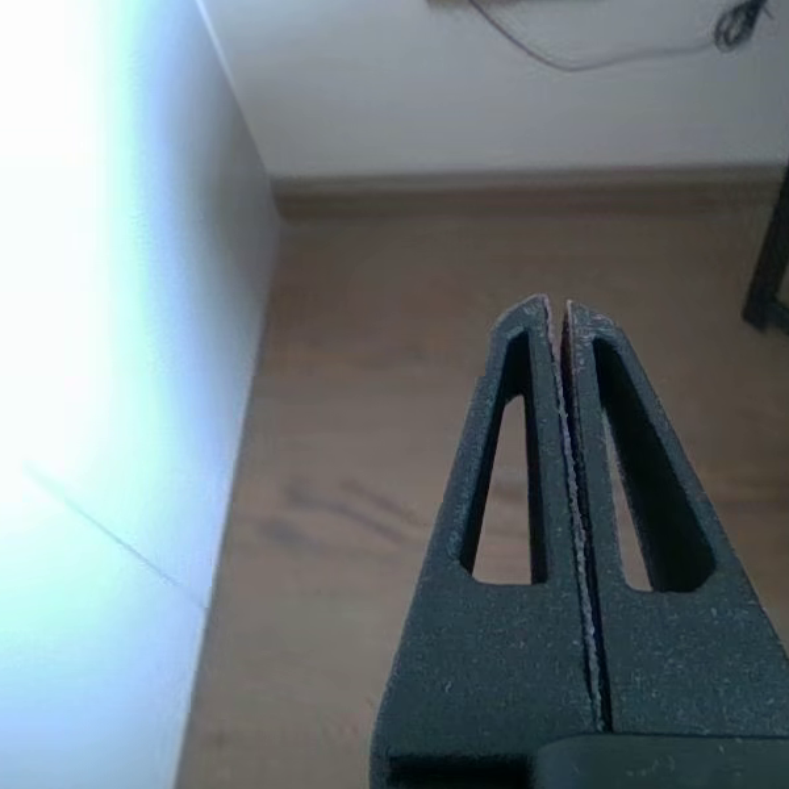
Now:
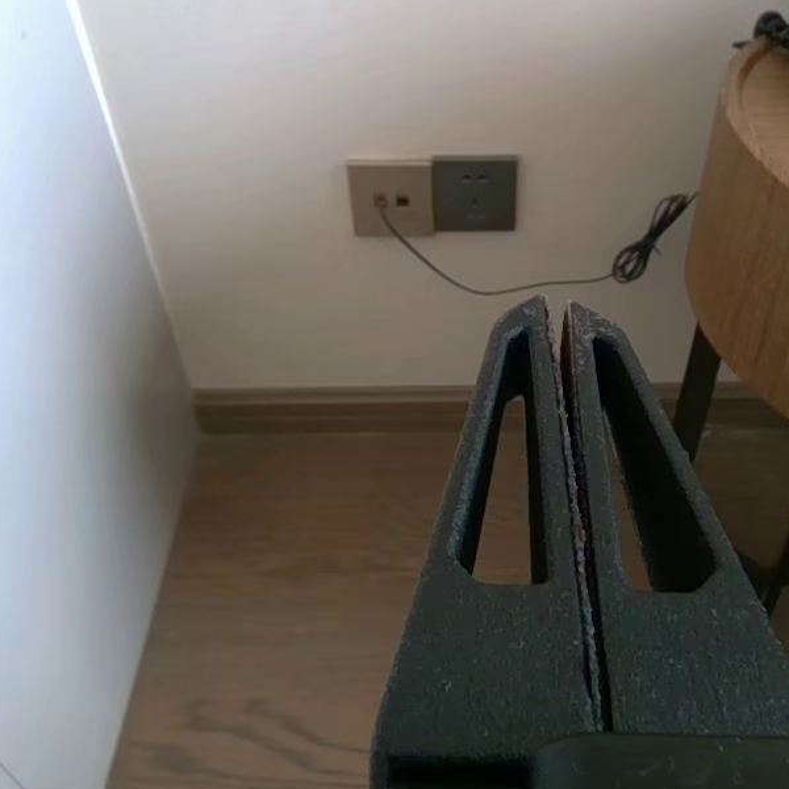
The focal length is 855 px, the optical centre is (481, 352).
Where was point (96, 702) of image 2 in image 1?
[204, 484]
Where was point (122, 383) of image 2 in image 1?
[196, 178]
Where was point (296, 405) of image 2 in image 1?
[375, 192]
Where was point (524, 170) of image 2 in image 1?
out of view
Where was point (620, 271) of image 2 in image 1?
[722, 38]
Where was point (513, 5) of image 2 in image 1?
out of view
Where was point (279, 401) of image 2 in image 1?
[357, 189]
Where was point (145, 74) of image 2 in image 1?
out of view
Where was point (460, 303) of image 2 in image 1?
[543, 80]
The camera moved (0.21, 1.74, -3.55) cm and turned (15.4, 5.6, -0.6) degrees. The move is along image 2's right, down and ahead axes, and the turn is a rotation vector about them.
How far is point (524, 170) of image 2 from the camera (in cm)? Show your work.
Match in image 1: out of view, so can't triangulate
Depth ≈ 85.8 cm
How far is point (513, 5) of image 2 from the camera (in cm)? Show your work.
Match in image 1: out of view, so can't triangulate
Depth ≈ 72.7 cm
